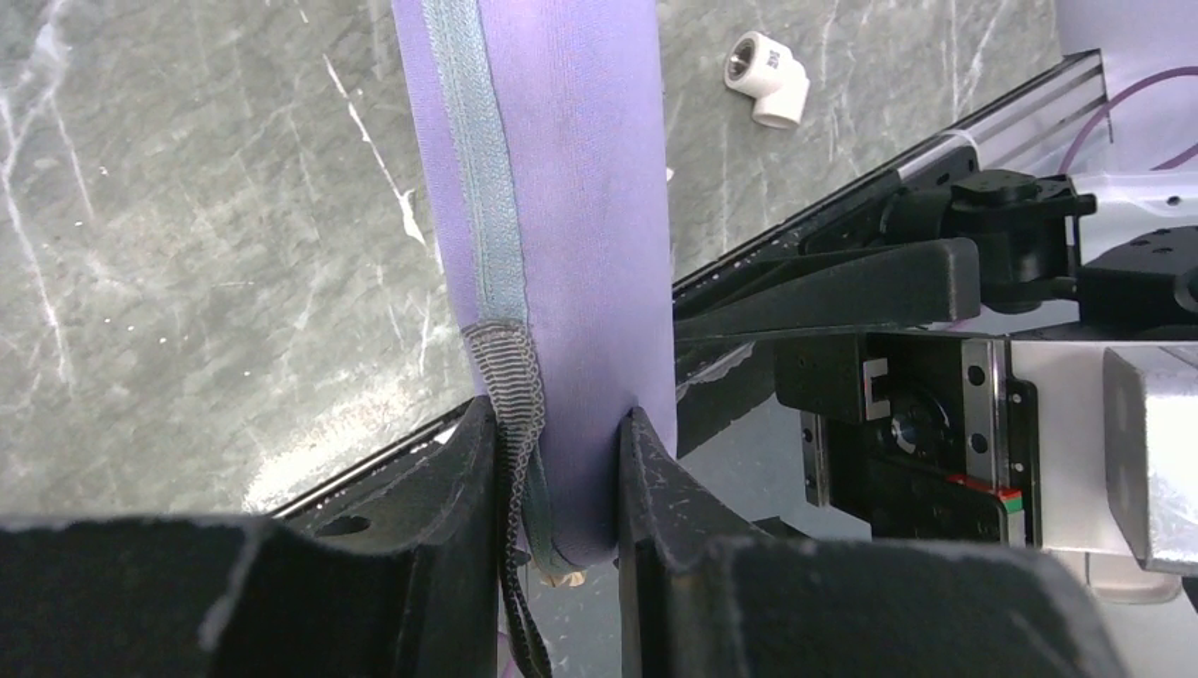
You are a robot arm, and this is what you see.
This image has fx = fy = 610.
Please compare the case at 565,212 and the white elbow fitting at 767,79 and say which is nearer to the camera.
case
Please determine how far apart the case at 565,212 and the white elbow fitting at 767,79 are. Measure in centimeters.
34.9
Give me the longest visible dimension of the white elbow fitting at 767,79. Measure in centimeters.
6.9
